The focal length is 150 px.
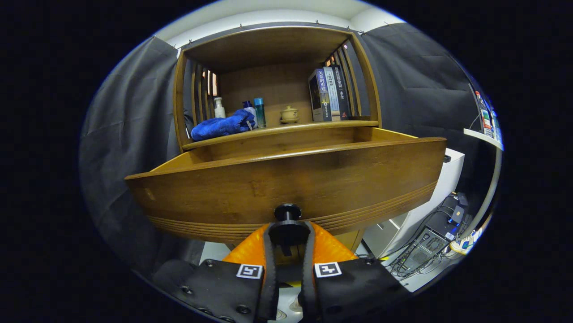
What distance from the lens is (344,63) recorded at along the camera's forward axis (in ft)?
1.30

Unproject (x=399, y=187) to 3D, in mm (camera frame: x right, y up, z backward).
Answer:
(162, -34, -171)

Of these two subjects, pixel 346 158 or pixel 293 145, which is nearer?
pixel 346 158

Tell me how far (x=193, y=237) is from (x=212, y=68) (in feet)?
2.46

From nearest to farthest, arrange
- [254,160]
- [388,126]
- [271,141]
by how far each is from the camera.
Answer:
[254,160] < [271,141] < [388,126]

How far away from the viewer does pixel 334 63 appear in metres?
0.46

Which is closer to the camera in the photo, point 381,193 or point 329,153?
point 329,153

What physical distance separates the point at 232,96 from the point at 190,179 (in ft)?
2.15

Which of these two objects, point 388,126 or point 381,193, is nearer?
point 381,193

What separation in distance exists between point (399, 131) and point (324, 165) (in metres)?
1.29

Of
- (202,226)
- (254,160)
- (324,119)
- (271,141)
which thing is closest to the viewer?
(254,160)

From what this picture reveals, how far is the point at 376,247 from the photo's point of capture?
1.728 ft

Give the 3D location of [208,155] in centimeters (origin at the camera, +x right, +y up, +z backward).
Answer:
(-26.7, 4.3, -42.7)

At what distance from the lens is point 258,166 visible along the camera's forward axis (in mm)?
143

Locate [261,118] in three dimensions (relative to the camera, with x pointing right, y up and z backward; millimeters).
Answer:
(-125, 242, -596)

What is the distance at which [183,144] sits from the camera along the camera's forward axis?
329 mm

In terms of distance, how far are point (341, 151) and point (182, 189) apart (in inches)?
7.77

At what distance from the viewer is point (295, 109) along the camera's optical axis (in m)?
0.59

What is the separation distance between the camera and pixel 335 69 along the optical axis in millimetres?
432

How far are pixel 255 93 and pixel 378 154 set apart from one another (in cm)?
67.6

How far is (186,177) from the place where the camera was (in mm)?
145

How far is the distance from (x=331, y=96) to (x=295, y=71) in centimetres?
30.8

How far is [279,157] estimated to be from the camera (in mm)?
142
